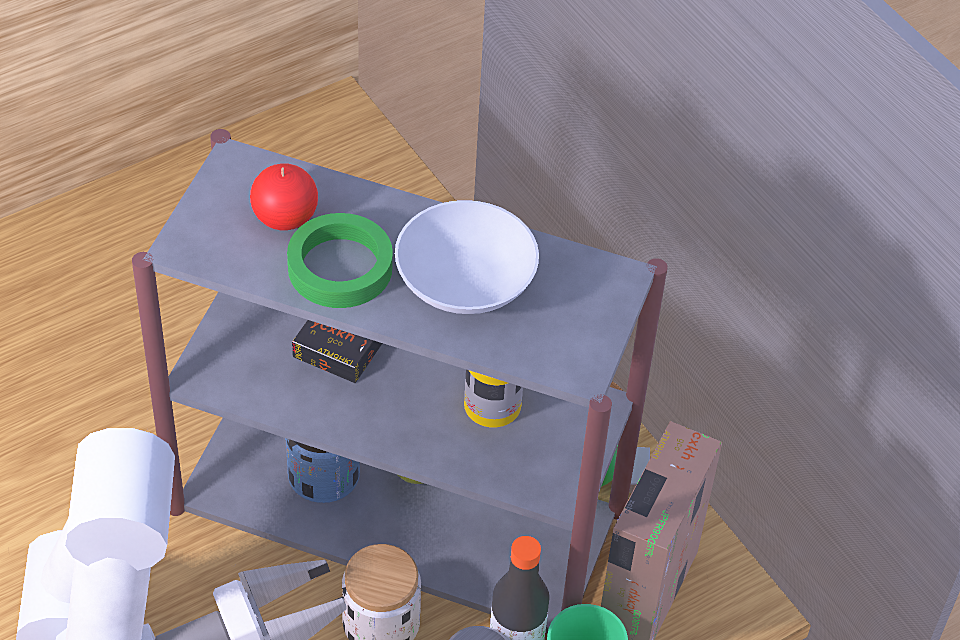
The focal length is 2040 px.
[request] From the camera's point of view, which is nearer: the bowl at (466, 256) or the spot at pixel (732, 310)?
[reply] the bowl at (466, 256)
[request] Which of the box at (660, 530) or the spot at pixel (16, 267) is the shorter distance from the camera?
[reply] the box at (660, 530)
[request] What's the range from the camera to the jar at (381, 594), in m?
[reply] 2.18 m
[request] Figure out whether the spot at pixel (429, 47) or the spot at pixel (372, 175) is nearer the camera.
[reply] the spot at pixel (372, 175)
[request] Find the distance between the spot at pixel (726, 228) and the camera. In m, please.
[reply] 2.58 m
